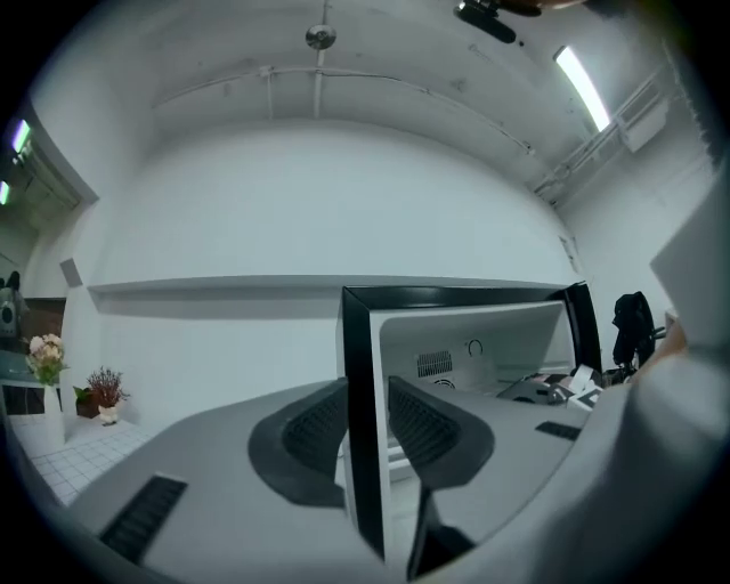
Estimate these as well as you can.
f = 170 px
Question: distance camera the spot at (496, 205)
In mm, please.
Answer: 1242 millimetres

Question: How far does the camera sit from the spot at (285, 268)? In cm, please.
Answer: 69.2 centimetres

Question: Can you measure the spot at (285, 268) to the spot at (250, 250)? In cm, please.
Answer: 20.0 centimetres

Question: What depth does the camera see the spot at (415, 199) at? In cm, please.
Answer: 98.7 centimetres

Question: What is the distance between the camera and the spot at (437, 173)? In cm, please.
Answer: 115.7 centimetres

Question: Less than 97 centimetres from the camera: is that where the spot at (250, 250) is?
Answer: Yes

